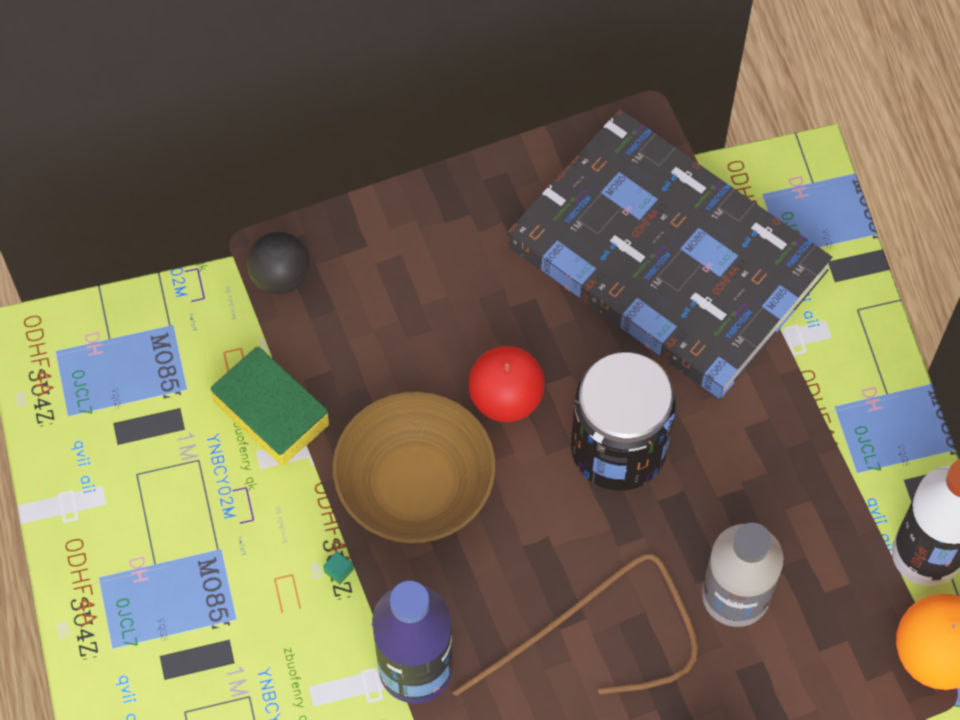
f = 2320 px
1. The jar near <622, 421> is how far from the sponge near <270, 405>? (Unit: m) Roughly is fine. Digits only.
0.3
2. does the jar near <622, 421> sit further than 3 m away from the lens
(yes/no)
No
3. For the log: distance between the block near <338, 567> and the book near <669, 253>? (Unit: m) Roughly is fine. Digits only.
0.4
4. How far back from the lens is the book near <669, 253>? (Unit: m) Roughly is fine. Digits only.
2.1
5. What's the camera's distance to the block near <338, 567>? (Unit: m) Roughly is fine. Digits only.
2.0
